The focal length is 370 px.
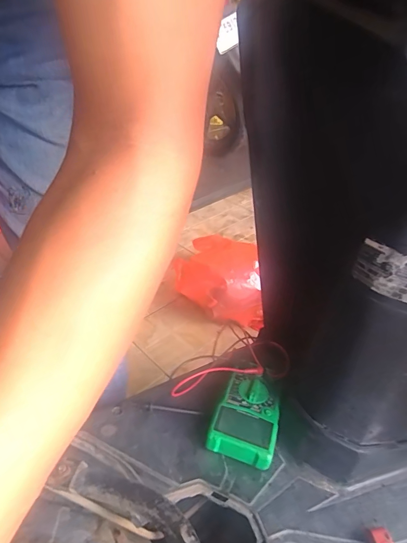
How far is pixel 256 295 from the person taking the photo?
3.411 ft

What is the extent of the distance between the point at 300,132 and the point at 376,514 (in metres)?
0.43

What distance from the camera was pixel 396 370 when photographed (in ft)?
1.24

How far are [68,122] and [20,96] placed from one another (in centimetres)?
5.2

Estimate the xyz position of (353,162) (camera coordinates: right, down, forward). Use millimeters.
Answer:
(148, -107, 369)

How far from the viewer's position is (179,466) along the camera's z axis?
426mm

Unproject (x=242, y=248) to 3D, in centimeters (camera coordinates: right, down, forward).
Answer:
(11.4, -6.7, 108.2)

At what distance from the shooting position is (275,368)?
53.1cm

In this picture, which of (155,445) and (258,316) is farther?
(258,316)

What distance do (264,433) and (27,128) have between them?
0.44 meters

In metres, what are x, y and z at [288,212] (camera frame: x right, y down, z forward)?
(0.102, -0.071, 0.451)

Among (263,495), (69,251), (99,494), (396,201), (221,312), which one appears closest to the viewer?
(69,251)

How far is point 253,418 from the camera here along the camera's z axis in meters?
0.46

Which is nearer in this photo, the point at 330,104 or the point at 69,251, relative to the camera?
the point at 69,251

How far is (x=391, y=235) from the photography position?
0.35 meters

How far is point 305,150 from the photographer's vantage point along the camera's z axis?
40.8cm

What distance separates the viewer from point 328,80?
36.6 centimetres

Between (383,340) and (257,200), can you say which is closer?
(383,340)

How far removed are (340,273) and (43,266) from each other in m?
0.32

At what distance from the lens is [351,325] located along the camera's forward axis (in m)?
0.40

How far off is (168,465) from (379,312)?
0.933 feet

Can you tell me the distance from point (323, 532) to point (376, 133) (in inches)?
15.71

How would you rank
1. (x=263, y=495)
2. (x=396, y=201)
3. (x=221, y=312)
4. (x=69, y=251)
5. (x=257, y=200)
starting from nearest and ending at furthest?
(x=69, y=251) < (x=396, y=201) < (x=263, y=495) < (x=257, y=200) < (x=221, y=312)
